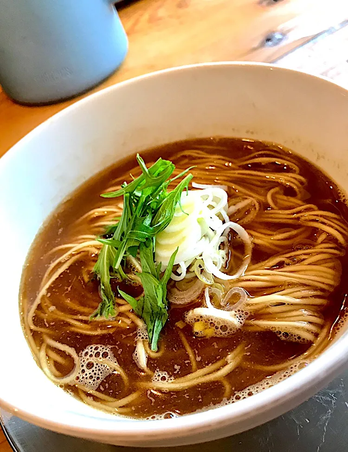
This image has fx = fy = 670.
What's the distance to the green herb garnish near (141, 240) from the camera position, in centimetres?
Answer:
Approx. 29.6 cm.
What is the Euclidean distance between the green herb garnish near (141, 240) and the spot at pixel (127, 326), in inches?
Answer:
Approx. 1.5 in.
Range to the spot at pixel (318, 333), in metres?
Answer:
Approx. 0.271 m.
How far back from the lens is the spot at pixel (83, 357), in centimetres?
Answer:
Approx. 28.9 cm.
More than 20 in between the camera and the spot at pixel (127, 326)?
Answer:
No.
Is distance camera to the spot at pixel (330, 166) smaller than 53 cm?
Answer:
Yes.
